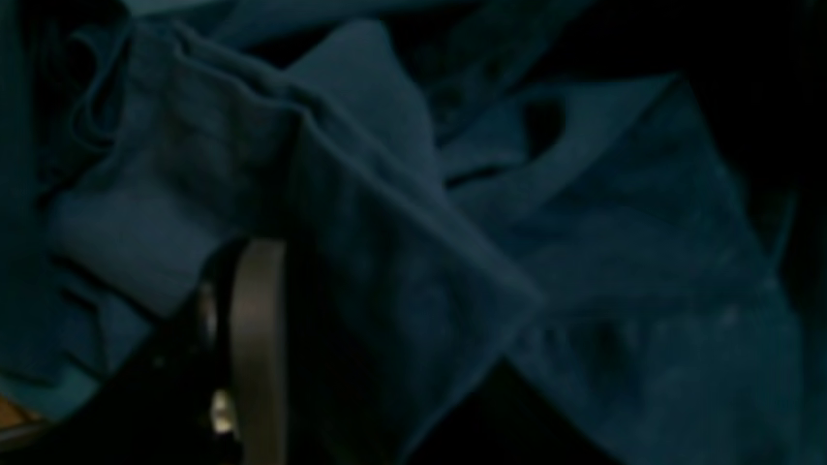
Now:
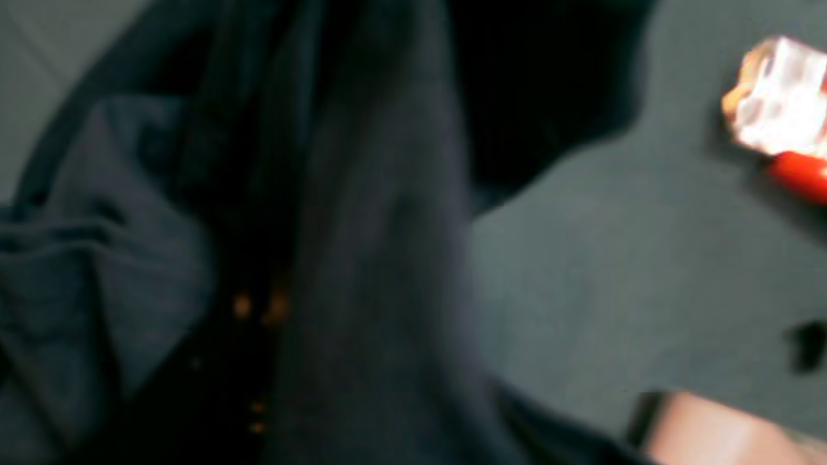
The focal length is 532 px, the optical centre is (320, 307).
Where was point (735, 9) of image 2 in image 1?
out of view
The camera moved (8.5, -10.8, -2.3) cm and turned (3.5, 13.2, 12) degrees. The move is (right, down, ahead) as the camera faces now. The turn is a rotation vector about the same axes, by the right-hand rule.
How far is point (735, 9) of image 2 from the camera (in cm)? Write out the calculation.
Same point in image 1: out of view, so can't triangulate
Depth: about 14.7 cm
